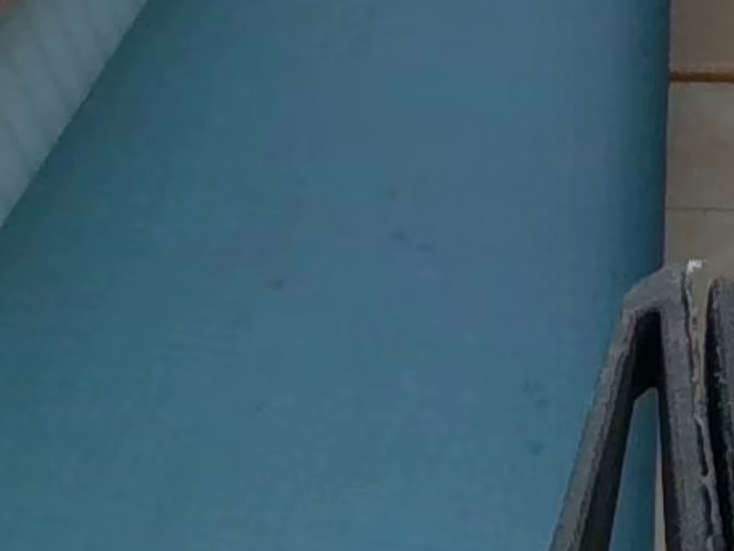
What's the distance from my viewpoint to the bench seat at pixel (x=333, y=238)?
=> 761 millimetres.
How far does the camera sit from the spot at (x=249, y=106)?
=> 900 millimetres.
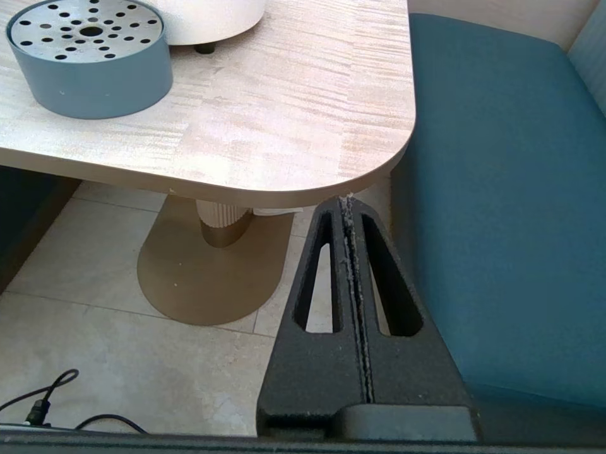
What's the distance from my viewpoint to the spot at (x=122, y=302)?
=> 1016 millimetres.
How far does the camera sit from the blue bench seat at pixel (x=531, y=239)?
=> 735 millimetres.
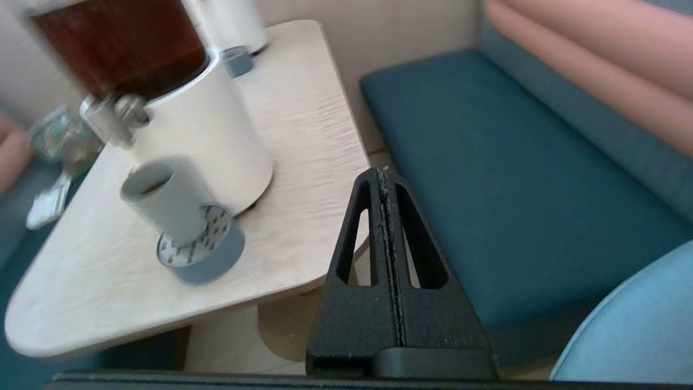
What's the distance from my viewpoint to the spot at (x=220, y=331)?
=> 1284 millimetres.
How far does the camera sit from the dark blue bench seat at pixel (x=486, y=162)?
=> 1006 millimetres.
